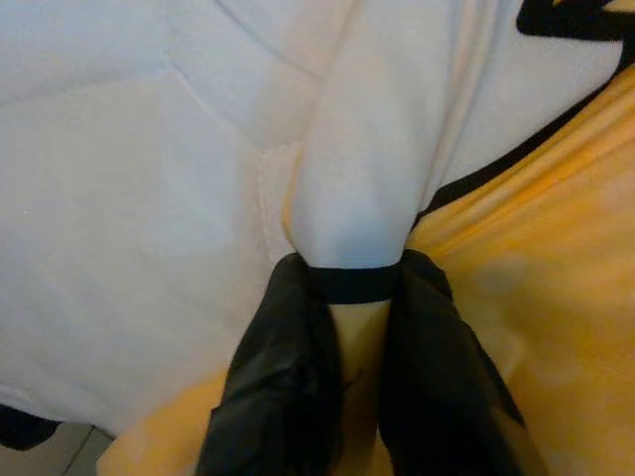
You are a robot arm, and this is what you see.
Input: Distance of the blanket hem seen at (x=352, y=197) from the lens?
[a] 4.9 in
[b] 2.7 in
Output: [b]
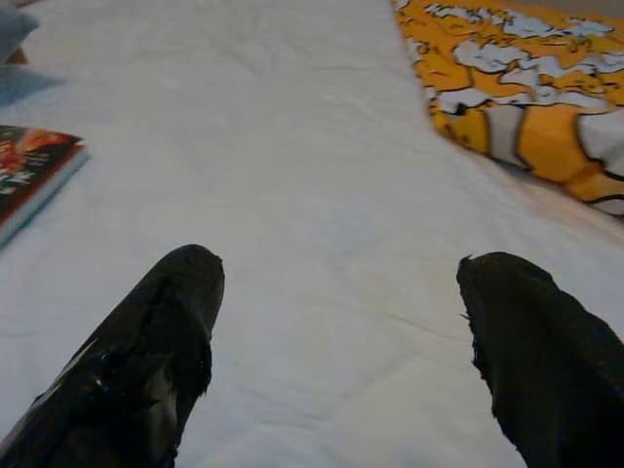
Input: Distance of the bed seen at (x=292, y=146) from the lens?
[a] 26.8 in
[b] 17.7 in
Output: [b]
